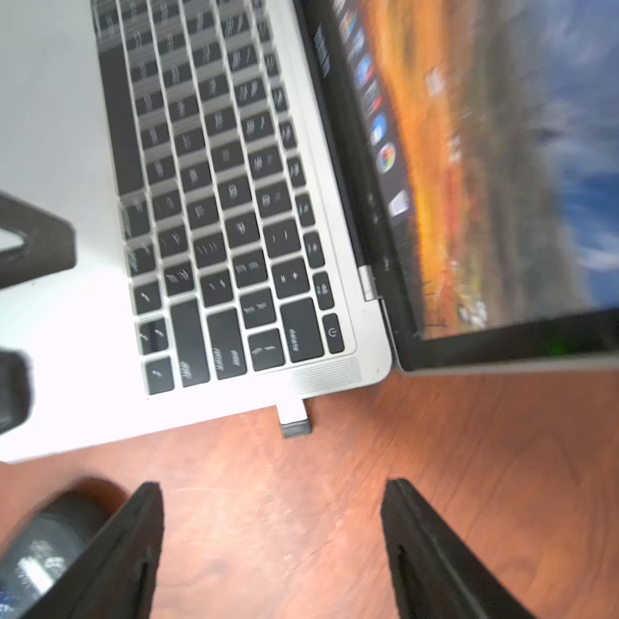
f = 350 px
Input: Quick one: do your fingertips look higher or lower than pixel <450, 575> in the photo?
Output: higher
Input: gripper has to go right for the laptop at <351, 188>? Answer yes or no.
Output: yes
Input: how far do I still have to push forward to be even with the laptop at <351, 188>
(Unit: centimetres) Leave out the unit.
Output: 11.1
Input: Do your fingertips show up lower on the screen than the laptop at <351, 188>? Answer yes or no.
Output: yes
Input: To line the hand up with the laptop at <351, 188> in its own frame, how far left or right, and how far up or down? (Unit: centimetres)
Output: 3.2 to the right, 6.0 up
